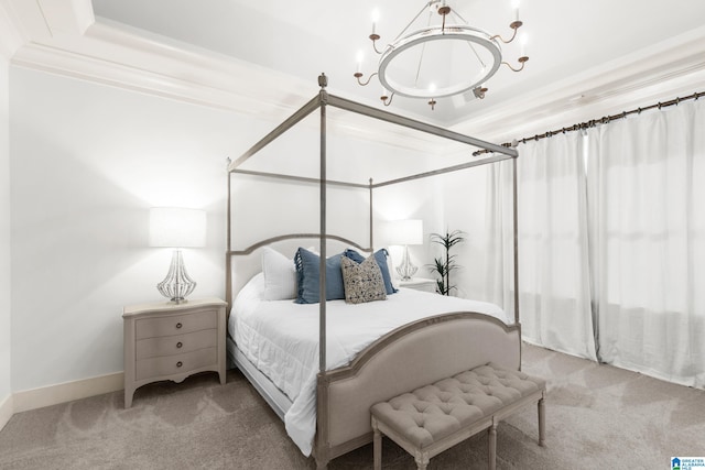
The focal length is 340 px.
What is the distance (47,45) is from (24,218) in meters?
1.19

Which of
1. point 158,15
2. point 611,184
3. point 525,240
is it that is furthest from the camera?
point 525,240

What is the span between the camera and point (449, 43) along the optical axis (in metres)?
3.51

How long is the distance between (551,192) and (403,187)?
5.55ft

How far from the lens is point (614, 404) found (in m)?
2.34

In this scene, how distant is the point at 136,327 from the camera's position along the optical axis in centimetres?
236

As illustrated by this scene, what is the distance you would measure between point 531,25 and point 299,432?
3.67 metres

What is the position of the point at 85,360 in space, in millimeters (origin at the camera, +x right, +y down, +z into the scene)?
(-2000, 940, 2512)

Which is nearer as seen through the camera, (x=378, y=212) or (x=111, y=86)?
(x=111, y=86)

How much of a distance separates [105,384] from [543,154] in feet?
14.9

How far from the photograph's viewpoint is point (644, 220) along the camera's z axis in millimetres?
2881

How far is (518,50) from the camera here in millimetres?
3211

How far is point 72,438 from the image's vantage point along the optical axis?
196cm

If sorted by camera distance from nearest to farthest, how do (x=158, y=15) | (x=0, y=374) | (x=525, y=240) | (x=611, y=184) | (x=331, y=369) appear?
(x=331, y=369), (x=0, y=374), (x=158, y=15), (x=611, y=184), (x=525, y=240)

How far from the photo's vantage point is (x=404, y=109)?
13.5 feet

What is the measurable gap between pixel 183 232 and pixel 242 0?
1843mm

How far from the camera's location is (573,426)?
2061 millimetres

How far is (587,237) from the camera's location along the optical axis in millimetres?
3246

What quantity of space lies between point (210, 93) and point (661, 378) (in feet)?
14.7

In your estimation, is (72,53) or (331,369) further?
(72,53)

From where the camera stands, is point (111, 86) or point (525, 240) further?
point (525, 240)

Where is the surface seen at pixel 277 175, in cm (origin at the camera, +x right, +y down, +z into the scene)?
(-74, -58, 328)

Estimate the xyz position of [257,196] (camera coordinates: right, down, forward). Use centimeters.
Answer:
(-93, -38, 328)
